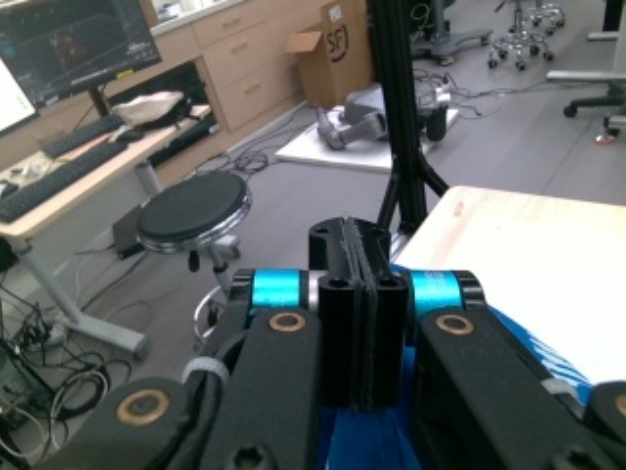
- What's the z-distance of the point at 521,263 from the camera?
- Estimated at 0.58 metres.
- Depth to the point at 589,179, please.
- It's roughly 1.72 metres from the lens.
- Is the point at 10,179 more remote from the camera than the point at 456,145?
- nope
- what is distance between the point at 456,145 and the point at 521,263
- About 1.73 metres, straight-line.
- I need to know: is the point at 482,124 over 1 metre from the camera?
- yep
